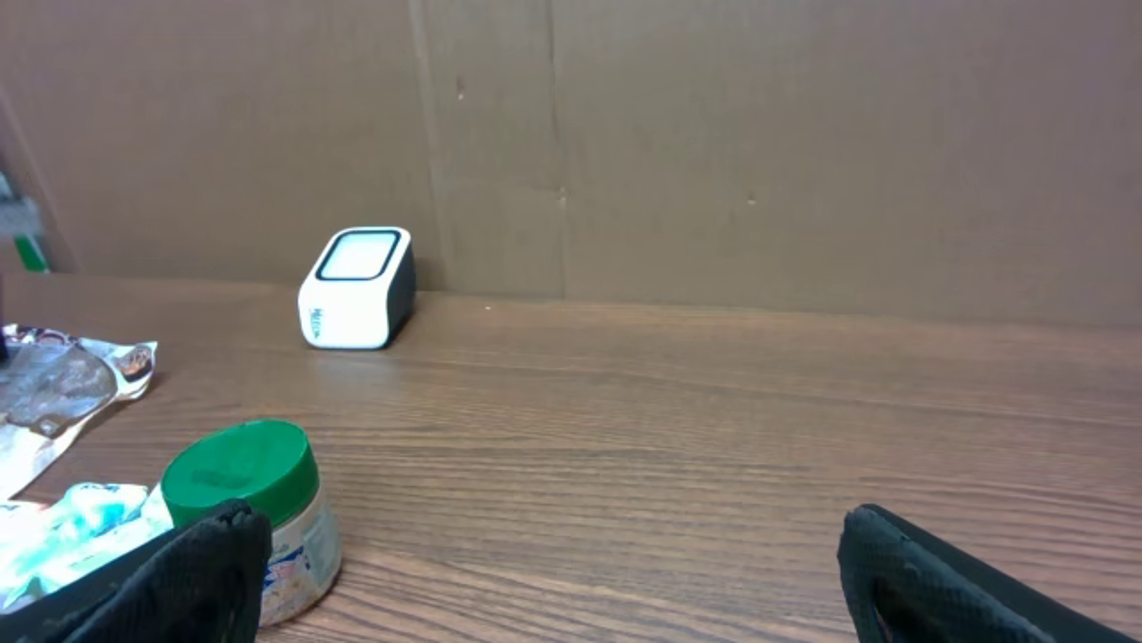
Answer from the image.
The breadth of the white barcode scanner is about 11 cm.
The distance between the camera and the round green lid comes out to 28 cm.
